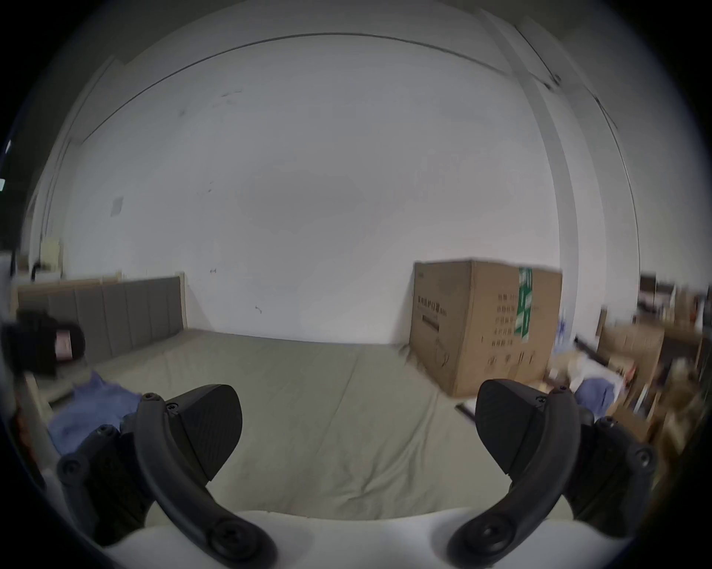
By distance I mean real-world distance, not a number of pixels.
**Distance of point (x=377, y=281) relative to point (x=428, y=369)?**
56.9 cm.

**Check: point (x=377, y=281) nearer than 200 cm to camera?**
Yes.

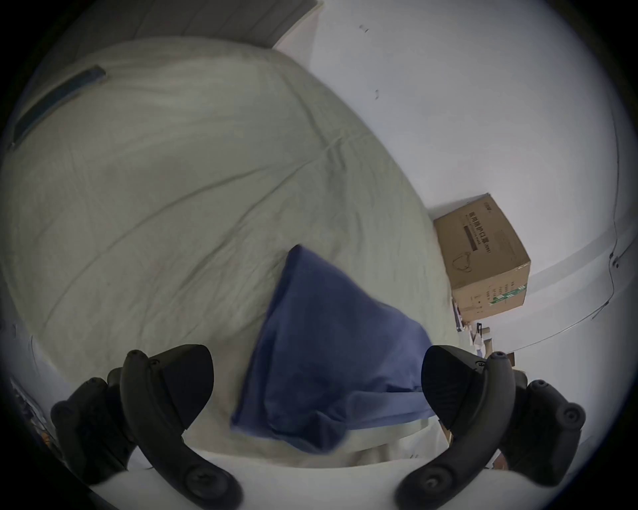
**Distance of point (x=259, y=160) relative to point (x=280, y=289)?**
14.3 cm.

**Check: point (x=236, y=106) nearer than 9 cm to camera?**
No.

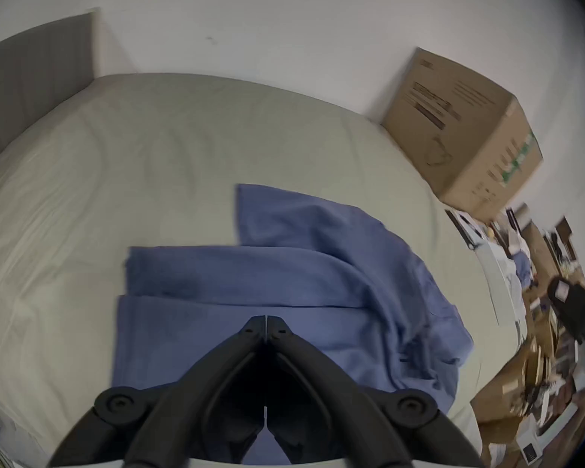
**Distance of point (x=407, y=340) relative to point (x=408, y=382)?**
6.4 cm.

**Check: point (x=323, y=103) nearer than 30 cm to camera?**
No.

